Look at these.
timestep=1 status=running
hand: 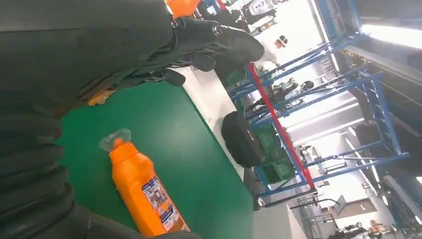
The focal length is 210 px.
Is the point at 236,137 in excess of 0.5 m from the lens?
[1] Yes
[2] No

[1]

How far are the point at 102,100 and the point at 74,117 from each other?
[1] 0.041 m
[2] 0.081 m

[2]

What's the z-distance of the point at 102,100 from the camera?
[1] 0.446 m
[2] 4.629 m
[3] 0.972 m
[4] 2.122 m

[1]

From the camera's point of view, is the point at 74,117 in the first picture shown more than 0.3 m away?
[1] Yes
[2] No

[1]

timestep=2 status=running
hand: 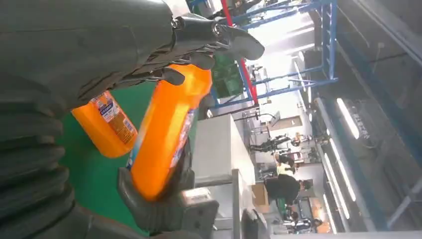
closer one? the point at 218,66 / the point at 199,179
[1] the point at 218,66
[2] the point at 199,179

[2]

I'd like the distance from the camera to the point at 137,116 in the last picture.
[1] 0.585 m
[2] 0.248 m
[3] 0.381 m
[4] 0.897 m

[1]

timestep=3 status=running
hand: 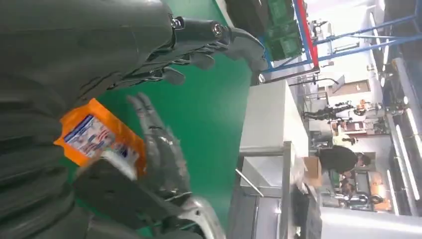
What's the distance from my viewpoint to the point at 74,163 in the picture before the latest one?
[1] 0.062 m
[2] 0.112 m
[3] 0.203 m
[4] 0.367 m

[4]

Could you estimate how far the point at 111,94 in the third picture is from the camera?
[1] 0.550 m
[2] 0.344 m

[2]

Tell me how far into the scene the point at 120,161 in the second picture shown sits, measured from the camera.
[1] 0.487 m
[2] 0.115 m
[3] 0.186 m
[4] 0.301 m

[1]

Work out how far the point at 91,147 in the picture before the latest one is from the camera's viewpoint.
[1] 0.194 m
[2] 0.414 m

[2]

